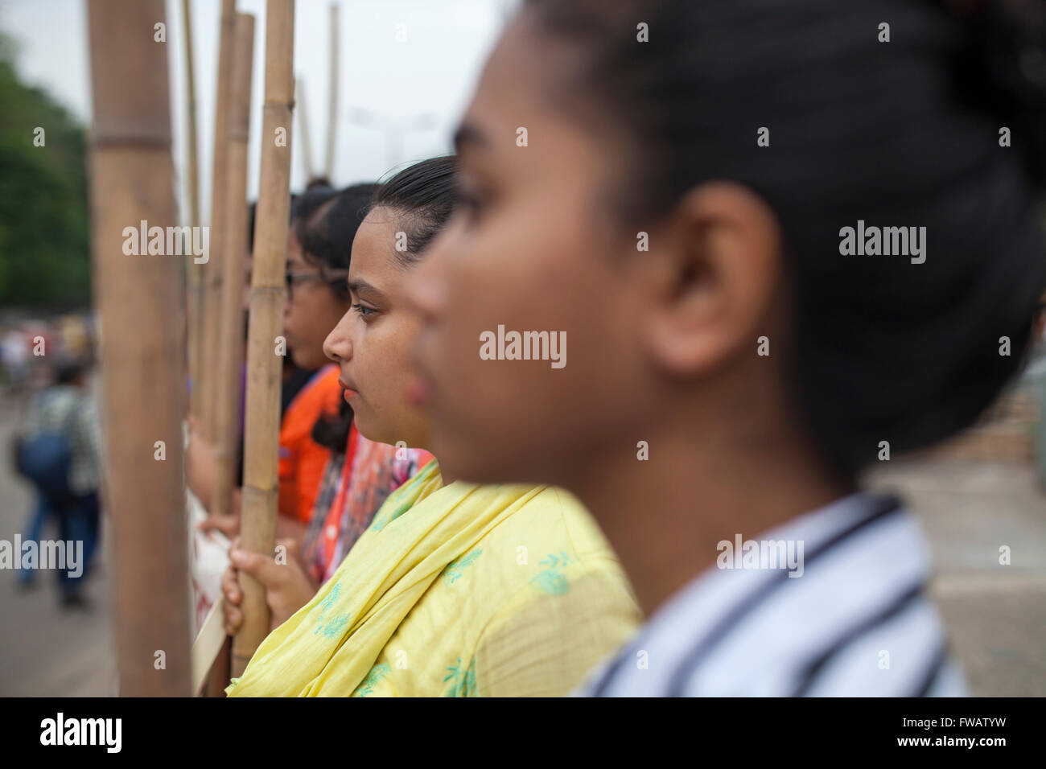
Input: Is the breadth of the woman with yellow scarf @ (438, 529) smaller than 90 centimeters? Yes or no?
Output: Yes.
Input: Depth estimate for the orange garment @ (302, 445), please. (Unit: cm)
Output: 176
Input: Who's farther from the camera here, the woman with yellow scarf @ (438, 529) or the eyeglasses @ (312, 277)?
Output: eyeglasses
